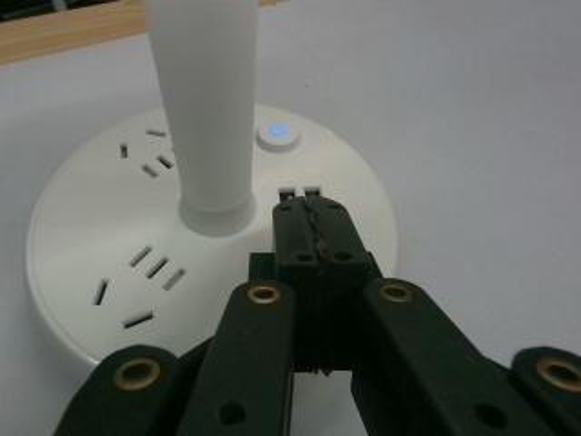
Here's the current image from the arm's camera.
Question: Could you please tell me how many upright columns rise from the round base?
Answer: Just one

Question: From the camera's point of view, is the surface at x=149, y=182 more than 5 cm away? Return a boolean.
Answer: True

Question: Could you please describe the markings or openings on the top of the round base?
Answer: The top of the round base has groups of narrow, dark slots at different angles.

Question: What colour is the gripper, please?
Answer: Mostly black

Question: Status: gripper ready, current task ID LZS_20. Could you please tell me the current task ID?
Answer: The current task ID is LZS_20.

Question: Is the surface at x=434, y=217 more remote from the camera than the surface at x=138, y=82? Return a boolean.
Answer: False

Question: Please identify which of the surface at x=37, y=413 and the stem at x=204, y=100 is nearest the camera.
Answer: stem at x=204, y=100

